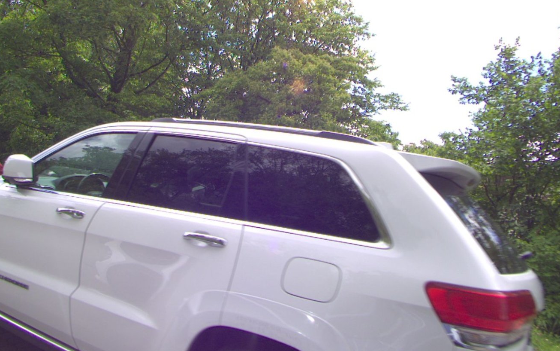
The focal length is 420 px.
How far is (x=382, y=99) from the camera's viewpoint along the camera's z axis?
12.3m

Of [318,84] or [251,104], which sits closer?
[318,84]

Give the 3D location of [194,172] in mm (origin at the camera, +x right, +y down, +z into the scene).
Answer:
(-779, -27, 3832)

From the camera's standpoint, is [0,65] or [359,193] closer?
[359,193]

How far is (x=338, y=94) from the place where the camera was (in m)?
9.17

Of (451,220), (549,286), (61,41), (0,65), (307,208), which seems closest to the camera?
(451,220)

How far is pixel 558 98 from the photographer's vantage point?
796 centimetres

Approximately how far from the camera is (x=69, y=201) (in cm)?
246

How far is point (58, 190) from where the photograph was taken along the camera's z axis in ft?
8.58

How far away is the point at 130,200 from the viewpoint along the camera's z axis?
7.54 ft

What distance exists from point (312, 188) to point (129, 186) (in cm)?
107

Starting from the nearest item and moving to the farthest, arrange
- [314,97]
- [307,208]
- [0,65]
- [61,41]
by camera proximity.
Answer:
1. [307,208]
2. [314,97]
3. [0,65]
4. [61,41]

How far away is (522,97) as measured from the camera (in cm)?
825

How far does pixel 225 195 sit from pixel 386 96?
10.7 metres

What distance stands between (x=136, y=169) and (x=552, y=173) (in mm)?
7289

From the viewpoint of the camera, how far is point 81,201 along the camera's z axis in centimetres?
243

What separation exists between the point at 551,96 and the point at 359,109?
4927 millimetres

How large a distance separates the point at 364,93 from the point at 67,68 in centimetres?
977

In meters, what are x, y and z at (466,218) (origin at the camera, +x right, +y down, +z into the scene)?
(0.76, 0.17, 1.75)

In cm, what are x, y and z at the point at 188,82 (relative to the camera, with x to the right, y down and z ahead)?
(-318, -309, 1455)

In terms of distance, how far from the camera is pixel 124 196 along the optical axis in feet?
7.51

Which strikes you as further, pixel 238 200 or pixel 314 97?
pixel 314 97

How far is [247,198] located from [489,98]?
8125mm
